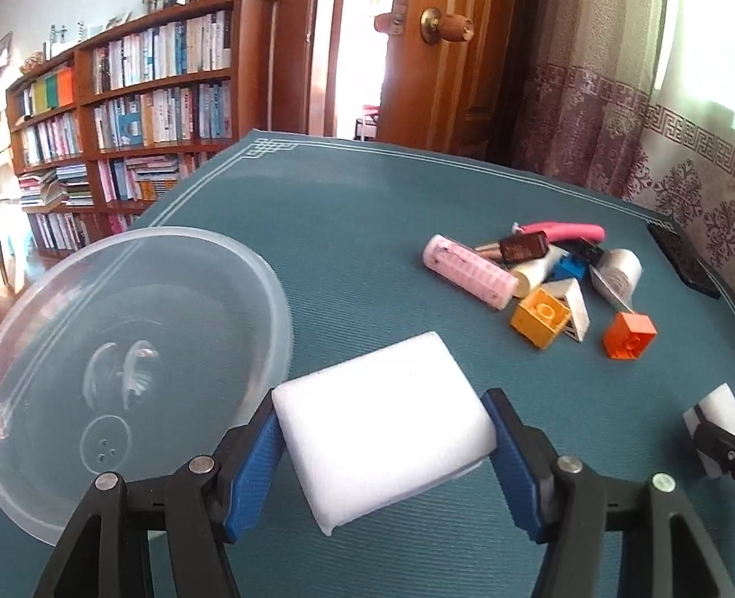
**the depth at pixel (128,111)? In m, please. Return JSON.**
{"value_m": 0.98}

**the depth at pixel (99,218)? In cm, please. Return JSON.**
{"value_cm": 126}

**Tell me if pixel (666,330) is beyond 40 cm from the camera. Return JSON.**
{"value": false}

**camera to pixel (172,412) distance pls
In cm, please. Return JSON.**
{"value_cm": 16}

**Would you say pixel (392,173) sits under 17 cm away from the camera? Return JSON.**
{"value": false}

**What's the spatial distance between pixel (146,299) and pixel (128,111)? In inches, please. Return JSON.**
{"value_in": 51}

